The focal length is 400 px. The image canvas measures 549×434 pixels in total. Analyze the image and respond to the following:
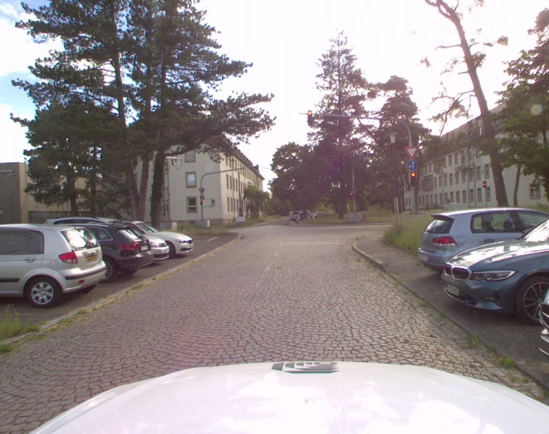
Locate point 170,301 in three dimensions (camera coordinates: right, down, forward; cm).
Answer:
(-188, 152, 750)

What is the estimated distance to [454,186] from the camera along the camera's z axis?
2877 inches

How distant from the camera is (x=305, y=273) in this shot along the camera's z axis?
9.99 meters

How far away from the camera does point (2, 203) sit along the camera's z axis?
193 ft

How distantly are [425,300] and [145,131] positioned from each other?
23863mm

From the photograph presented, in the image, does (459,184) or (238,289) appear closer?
(238,289)

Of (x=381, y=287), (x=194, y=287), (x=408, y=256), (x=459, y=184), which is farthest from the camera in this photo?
(x=459, y=184)

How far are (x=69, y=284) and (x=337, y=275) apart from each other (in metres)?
5.56

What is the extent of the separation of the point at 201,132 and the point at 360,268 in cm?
1786

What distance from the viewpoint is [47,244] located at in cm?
758

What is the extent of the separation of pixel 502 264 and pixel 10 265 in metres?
8.07

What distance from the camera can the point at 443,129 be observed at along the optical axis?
26139 mm

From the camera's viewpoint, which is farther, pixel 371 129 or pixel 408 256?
pixel 371 129

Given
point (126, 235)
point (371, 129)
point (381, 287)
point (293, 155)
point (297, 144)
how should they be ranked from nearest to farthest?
1. point (381, 287)
2. point (126, 235)
3. point (371, 129)
4. point (297, 144)
5. point (293, 155)

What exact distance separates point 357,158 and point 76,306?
40.0m

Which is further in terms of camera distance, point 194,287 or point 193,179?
point 193,179

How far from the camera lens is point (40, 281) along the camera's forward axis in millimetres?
7470

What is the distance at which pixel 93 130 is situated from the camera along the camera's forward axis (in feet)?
74.4

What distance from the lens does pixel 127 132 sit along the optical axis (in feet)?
76.9

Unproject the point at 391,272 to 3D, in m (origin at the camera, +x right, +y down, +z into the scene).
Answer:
(2.89, 1.33, 9.64)

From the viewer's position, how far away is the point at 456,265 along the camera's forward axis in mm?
5729

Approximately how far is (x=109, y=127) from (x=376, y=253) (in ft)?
54.7

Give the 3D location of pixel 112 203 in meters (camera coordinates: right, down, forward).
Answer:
(-19.47, -1.64, 49.90)
